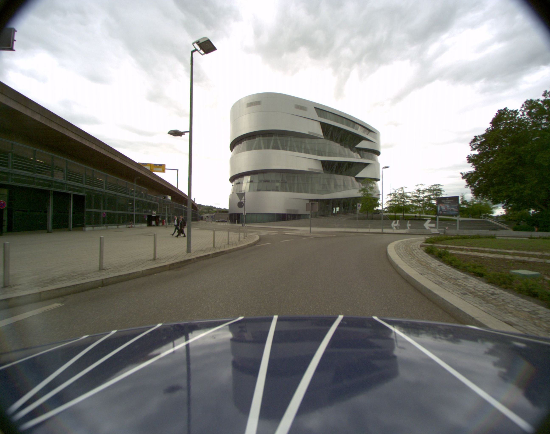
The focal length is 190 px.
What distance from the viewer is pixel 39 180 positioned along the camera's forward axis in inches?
647

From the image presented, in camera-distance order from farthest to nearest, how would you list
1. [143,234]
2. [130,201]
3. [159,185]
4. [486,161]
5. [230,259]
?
[159,185], [486,161], [130,201], [143,234], [230,259]

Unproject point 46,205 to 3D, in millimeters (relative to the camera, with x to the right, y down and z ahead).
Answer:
(-24796, -1500, 20886)

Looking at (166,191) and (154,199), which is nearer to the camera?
(154,199)

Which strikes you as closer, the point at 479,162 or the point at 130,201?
the point at 130,201

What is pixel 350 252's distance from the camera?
9.05 meters

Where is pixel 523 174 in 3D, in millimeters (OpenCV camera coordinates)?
(46760, -8411, 36539)

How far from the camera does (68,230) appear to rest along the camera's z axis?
21424mm

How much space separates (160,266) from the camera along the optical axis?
611 centimetres

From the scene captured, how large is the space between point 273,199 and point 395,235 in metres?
51.6

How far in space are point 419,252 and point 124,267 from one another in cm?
1094

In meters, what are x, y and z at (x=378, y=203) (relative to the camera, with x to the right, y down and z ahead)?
(30.56, -4.71, 57.92)

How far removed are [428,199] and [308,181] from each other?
37.7 m

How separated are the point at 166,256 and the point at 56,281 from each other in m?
3.25

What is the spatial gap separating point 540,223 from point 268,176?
202 ft

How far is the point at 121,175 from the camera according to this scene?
3754 centimetres

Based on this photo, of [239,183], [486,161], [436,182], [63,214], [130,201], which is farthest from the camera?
[239,183]

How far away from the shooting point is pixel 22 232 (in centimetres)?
1792

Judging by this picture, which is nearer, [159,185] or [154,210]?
[154,210]

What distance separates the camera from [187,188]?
7809 mm

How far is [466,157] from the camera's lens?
127ft

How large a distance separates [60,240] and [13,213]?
13.3 meters

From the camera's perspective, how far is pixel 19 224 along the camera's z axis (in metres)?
18.2
